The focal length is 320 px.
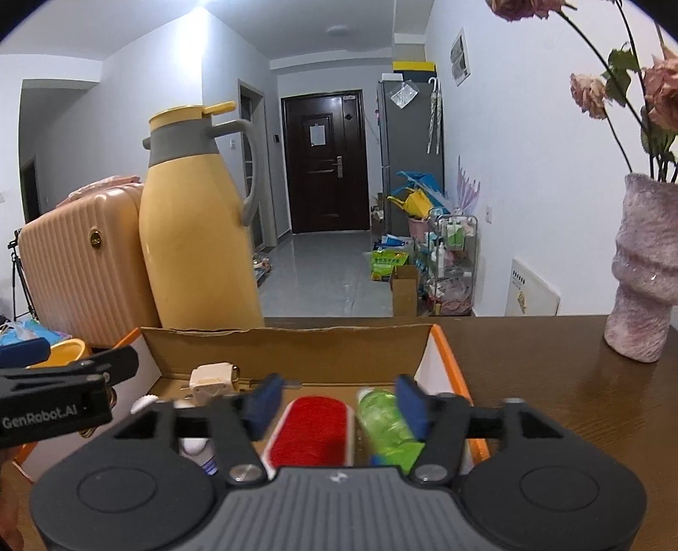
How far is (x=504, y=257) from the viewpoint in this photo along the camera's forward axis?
1334mm

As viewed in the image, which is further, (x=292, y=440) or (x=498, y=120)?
(x=498, y=120)

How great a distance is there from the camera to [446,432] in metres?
0.073

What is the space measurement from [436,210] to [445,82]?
115.9 centimetres

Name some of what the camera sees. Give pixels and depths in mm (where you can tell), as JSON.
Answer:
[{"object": "red brush", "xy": [312, 429], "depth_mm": 201}, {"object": "green bottle", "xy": [383, 426]}, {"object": "cardboard box", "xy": [288, 352], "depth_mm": 307}]

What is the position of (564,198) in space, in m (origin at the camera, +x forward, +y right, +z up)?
(0.769, 0.708, 0.338)

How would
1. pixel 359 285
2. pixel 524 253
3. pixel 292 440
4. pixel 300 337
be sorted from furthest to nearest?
pixel 359 285 → pixel 524 253 → pixel 300 337 → pixel 292 440

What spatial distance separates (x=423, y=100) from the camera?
7.408ft

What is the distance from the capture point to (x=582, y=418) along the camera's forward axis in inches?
8.94

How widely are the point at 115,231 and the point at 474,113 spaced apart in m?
1.899

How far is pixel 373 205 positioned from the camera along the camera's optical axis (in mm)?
4238

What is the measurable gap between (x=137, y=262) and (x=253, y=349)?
0.647 ft

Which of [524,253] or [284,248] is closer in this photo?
[524,253]

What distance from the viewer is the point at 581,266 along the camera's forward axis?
28.21 inches

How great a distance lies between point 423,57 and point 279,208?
8.968 feet

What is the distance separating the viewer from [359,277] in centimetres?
291.6

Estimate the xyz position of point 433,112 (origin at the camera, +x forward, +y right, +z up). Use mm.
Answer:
(2290, 814, 1681)

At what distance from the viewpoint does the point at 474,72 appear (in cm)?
131.0
